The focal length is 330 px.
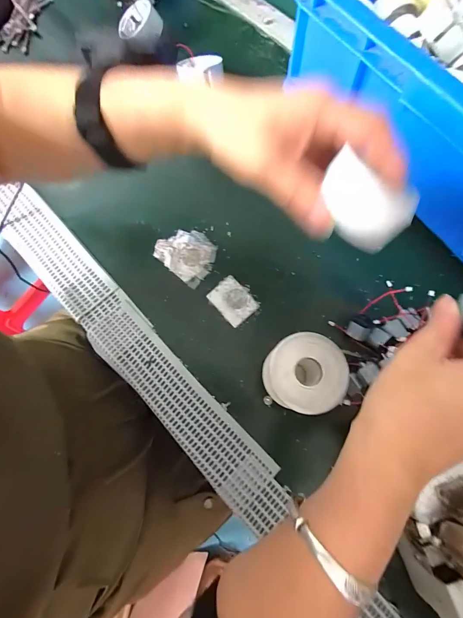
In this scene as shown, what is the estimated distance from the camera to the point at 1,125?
237mm

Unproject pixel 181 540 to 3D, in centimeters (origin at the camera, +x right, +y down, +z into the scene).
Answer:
(-6.3, 29.1, 42.2)

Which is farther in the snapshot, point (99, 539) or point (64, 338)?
point (64, 338)

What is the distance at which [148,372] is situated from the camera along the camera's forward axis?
327 millimetres

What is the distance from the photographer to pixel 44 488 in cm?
21.4

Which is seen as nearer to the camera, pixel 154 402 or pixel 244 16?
pixel 154 402

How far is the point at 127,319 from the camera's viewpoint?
1.117ft

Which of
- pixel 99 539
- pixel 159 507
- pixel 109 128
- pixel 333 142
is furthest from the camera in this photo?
pixel 159 507

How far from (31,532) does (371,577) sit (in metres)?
0.191

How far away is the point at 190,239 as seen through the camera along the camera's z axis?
35.9cm

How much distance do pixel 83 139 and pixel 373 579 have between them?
0.326 m

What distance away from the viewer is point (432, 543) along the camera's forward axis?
22.5 cm

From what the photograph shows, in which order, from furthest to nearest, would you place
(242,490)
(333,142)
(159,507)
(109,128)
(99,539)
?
(159,507) → (99,539) → (242,490) → (109,128) → (333,142)

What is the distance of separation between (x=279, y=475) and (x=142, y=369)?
6.44 inches

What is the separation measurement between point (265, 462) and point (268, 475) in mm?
10

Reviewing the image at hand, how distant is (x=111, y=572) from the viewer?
0.332m

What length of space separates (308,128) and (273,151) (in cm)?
2.4

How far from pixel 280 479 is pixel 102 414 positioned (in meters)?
0.201

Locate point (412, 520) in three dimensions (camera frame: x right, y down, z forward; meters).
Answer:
(0.126, 0.145, 0.229)

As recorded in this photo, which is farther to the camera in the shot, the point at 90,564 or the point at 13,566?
the point at 90,564

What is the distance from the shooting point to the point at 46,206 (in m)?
0.372

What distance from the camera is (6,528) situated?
7.12 inches

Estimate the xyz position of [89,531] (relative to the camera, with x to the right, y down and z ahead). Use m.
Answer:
(-0.145, 0.227, 0.342)
